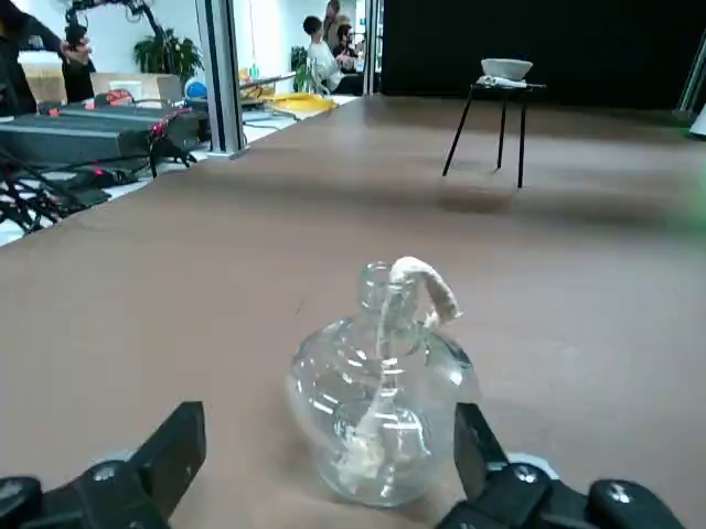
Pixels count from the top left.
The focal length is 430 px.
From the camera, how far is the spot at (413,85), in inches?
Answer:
Estimated at 66.4in.
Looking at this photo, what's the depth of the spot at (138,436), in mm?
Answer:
Looks like 199mm.
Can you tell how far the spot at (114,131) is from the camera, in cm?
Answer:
58.6cm, roughly.
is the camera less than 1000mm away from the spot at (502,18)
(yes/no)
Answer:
No
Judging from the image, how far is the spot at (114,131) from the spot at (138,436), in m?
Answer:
About 0.526m.
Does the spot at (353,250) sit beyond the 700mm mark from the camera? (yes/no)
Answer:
No
